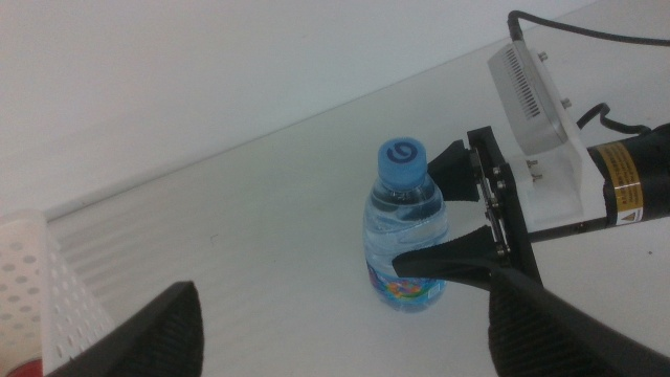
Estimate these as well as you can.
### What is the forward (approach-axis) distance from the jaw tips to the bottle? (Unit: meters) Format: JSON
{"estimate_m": 0.191}

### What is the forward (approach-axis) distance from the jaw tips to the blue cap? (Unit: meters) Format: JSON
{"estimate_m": 0.188}

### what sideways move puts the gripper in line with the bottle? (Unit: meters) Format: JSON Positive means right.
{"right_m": 0.045}

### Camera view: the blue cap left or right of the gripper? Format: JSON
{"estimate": "right"}

